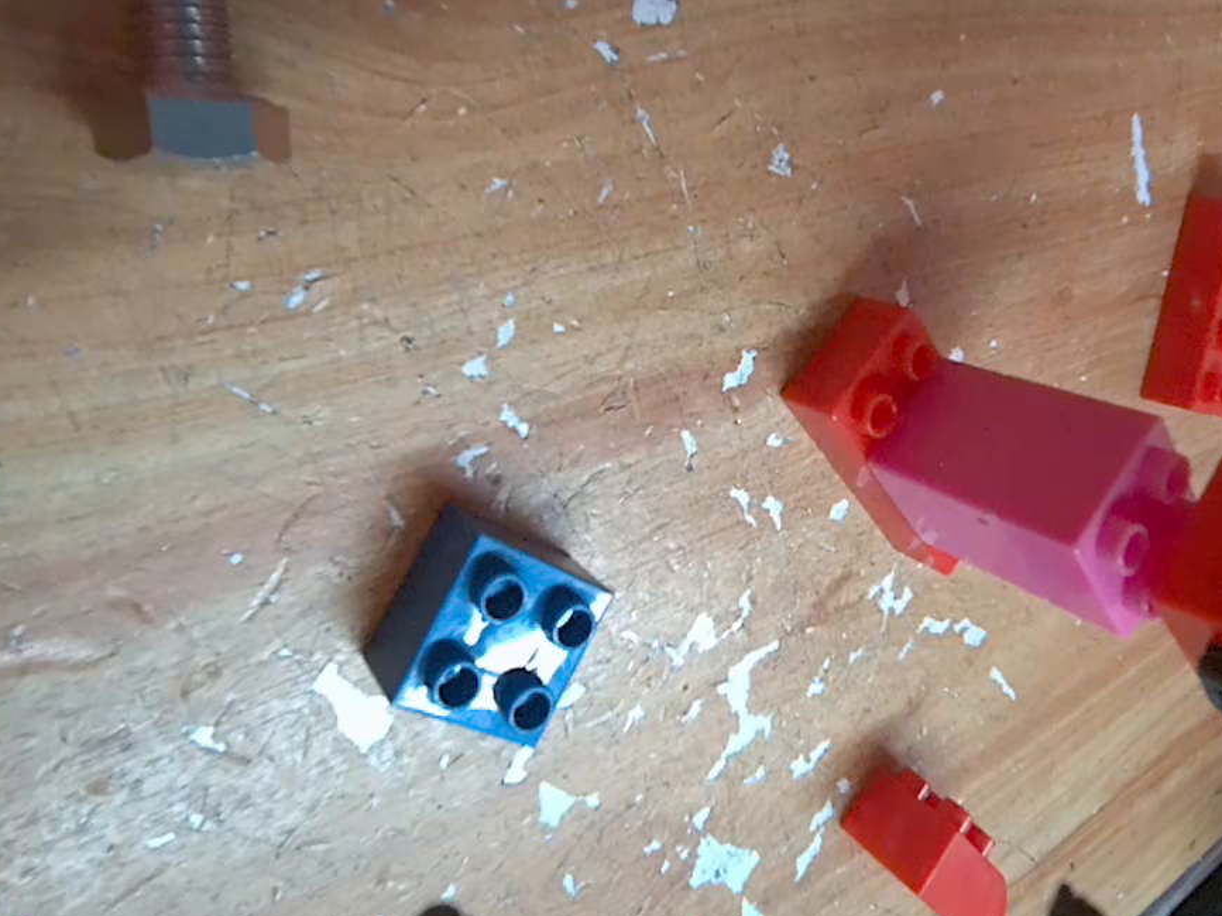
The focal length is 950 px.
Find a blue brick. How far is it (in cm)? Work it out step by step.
Location: (493, 618)
Edges: (400, 589), (572, 677)
Apparent span = √((572 − 400)² + (677 − 589)²) = 193 px
True span ≈ 3.6 cm
Distance from the camera = focal length × true span ÷ apparent span = 950 × 3.6 ÷ 193 = 17.7 cm
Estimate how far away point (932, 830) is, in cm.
25.8
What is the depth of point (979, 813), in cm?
31.5
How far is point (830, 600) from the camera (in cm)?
25.1
